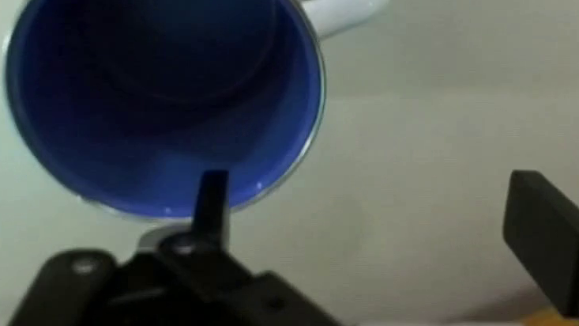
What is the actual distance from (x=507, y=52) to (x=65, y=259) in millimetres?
225

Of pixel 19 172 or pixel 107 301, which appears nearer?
pixel 107 301

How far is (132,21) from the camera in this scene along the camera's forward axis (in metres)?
0.22

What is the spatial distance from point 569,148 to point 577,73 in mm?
42

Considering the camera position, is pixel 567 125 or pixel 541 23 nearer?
pixel 541 23

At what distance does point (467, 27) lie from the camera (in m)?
0.26

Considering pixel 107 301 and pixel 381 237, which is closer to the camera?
pixel 107 301

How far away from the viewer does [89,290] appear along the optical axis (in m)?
0.10

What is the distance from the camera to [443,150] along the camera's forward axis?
0.29 metres

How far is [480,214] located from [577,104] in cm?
7.4

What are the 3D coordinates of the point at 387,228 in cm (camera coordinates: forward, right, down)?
(31.9, 5.3, 3.5)

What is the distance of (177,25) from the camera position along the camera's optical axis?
0.22 m

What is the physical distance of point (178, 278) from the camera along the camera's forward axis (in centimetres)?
10.8

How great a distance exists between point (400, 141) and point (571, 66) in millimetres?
85

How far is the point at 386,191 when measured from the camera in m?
0.30

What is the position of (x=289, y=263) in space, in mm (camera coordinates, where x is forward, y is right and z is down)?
(326, 0, 55)

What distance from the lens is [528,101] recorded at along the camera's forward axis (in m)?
0.28

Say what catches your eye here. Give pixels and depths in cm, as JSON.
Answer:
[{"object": "cup", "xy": [167, 28], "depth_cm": 22.3}]
